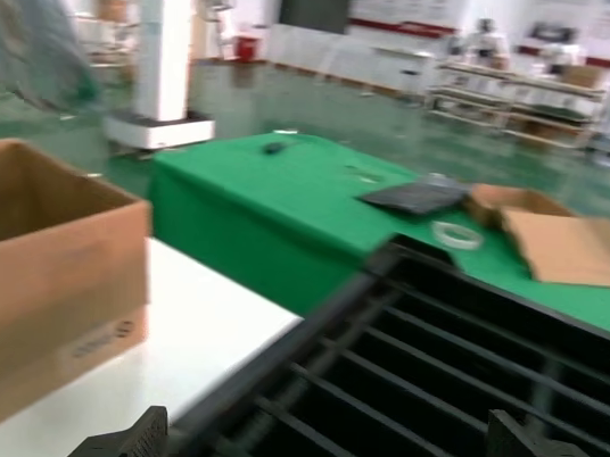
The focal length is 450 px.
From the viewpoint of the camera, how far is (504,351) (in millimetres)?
370

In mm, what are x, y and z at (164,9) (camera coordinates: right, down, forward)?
(-849, -1324, 2667)

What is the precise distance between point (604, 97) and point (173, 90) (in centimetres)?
509.8

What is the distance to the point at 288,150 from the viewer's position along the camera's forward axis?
1304 mm

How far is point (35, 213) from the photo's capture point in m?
0.539

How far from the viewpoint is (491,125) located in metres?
6.110

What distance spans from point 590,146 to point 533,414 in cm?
635.4

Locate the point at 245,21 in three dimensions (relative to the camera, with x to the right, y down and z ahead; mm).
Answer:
(-926, -3221, 6878)

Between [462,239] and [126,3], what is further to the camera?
[126,3]

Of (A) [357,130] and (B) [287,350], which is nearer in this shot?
(B) [287,350]

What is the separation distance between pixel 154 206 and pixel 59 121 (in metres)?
3.076

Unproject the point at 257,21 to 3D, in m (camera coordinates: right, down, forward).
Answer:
(-0.743, -3.271, 6.989)

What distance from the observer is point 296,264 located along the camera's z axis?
0.905 metres

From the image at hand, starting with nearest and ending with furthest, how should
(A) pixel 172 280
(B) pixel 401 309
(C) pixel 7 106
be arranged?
(B) pixel 401 309, (A) pixel 172 280, (C) pixel 7 106

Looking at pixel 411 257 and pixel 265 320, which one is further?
pixel 265 320

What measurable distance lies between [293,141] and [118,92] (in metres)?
3.982

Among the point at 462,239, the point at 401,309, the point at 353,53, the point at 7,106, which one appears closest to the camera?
the point at 401,309

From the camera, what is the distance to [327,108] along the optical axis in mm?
5703

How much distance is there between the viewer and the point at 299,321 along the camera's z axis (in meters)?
0.314

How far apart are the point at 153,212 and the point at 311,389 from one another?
935mm

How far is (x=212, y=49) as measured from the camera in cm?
615.0

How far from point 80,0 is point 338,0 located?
11.087 feet

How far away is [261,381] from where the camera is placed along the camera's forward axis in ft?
0.882
